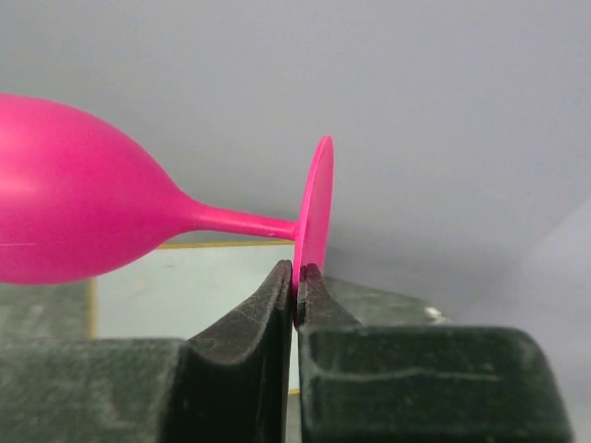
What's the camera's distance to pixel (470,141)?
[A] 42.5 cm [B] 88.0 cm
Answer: [A] 42.5 cm
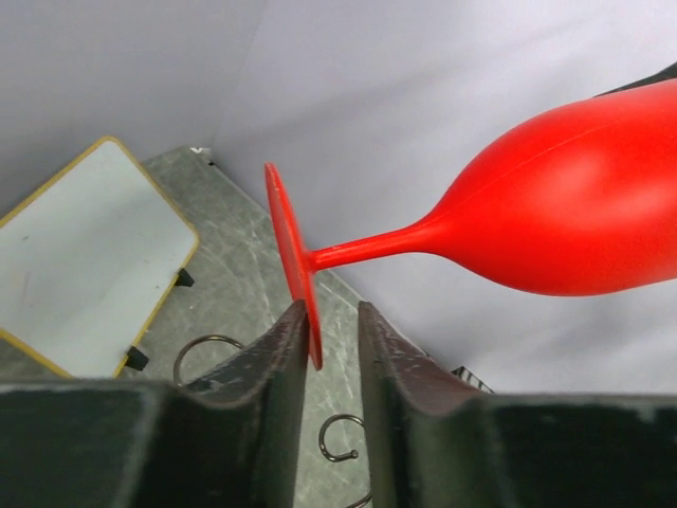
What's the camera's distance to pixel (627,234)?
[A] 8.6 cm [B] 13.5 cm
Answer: [B] 13.5 cm
